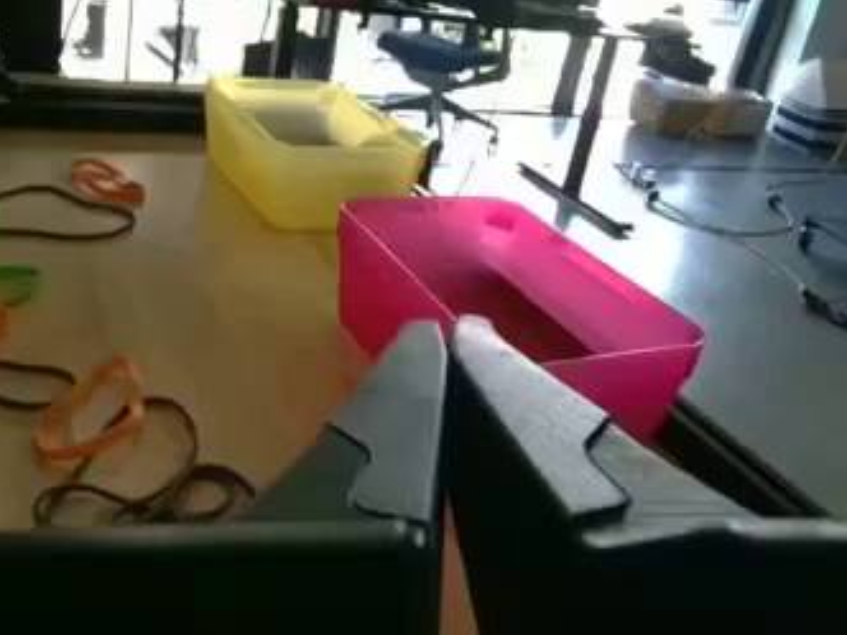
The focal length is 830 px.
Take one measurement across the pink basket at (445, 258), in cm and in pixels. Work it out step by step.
Actual span ≈ 19.2 cm
Edge pixels: (339, 245), (694, 359)
Apparent span = √((694 − 339)² + (359 − 245)²) = 373 px
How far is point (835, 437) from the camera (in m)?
2.078
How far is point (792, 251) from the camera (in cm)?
331.2
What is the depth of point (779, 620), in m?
0.035
